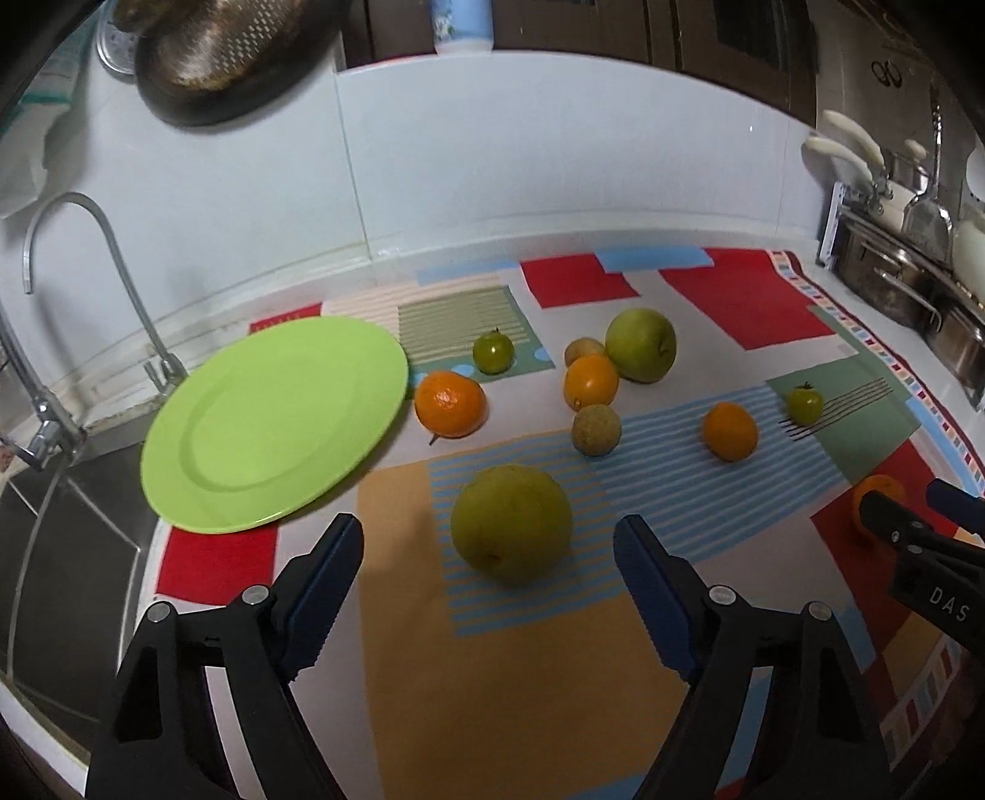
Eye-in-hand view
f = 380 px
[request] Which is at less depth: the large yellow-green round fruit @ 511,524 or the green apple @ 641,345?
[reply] the large yellow-green round fruit
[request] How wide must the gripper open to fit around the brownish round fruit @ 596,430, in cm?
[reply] approx. 2.7 cm
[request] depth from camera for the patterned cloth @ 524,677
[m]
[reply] approx. 0.122 m
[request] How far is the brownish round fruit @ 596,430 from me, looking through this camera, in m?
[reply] approx. 0.187 m
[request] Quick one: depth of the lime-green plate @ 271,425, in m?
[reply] approx. 0.233 m
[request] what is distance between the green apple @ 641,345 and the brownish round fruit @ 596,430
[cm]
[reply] approx. 6.9 cm
